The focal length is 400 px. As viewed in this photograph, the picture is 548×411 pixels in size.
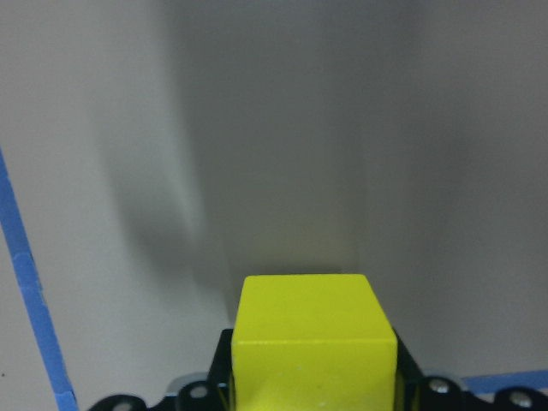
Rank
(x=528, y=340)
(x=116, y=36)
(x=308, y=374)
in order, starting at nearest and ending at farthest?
1. (x=308, y=374)
2. (x=116, y=36)
3. (x=528, y=340)

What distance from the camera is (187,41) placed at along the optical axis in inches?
5.93

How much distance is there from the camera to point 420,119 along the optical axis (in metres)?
0.155

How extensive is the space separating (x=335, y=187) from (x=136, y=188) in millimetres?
82

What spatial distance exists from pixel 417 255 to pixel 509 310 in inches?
1.92

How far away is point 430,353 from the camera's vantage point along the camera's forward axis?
0.179 metres

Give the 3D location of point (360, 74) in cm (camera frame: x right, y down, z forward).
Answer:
(3.2, -5.1, 15.2)

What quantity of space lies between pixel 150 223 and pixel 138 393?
8.5 cm

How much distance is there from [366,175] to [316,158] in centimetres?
2.1

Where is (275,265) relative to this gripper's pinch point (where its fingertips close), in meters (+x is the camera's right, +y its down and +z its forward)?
(-0.013, -0.032, 0.011)

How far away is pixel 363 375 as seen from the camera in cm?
12.1

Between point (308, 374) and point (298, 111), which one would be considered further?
point (298, 111)

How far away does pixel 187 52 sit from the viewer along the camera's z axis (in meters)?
0.152

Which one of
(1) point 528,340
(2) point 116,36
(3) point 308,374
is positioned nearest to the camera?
(3) point 308,374

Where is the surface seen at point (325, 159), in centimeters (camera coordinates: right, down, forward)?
(2.0, -1.9, 16.0)

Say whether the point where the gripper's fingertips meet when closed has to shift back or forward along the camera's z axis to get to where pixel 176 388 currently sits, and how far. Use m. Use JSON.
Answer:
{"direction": "forward", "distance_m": 0.026}

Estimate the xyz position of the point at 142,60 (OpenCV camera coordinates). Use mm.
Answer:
(-51, -56, 153)

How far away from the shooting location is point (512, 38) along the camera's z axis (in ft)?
0.483

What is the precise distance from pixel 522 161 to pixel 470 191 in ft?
0.075

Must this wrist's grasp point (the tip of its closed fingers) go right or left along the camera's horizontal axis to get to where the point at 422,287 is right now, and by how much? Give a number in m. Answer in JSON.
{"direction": "right", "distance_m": 0.051}

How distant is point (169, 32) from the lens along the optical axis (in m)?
0.150

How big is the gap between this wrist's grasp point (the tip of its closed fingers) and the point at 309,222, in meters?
0.052

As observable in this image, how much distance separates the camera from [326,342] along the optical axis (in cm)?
11.9

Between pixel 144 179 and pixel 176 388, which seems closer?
pixel 144 179

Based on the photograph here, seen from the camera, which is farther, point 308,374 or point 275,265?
point 275,265

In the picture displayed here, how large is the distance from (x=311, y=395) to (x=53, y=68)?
151 millimetres

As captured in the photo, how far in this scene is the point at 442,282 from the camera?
0.171 m
